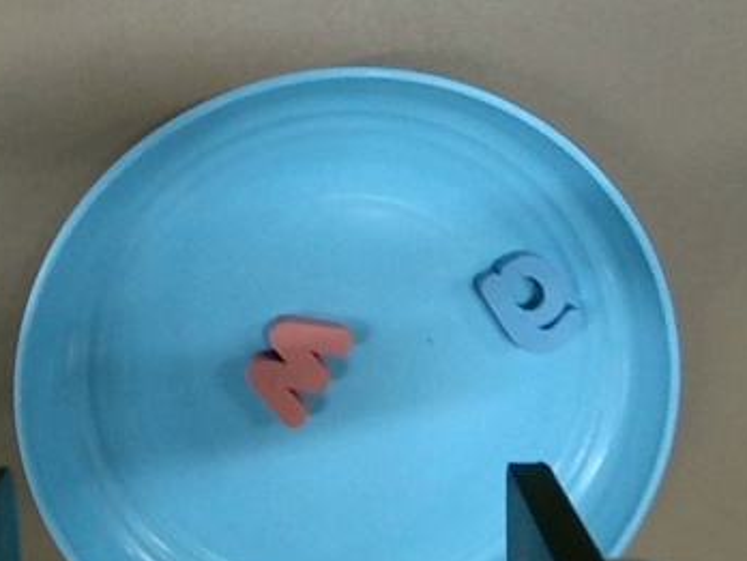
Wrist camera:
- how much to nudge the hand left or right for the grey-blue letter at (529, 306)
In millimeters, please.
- right 78mm
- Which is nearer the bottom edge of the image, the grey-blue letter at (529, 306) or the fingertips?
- the fingertips
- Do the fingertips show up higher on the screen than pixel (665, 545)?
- yes
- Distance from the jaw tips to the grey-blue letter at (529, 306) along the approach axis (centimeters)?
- about 10cm
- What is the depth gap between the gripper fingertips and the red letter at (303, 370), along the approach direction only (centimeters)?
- about 9cm
